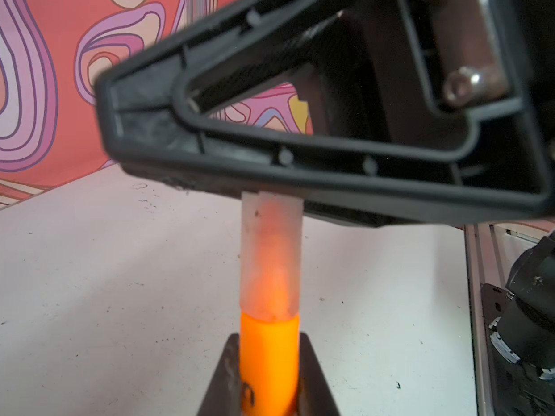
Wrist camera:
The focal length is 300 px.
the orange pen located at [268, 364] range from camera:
7.3cm
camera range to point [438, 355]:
37.4cm
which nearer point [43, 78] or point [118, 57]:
point [43, 78]
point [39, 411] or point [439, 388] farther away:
point [439, 388]
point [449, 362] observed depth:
36.7cm
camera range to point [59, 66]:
52.1cm
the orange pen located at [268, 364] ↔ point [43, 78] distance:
65.6cm
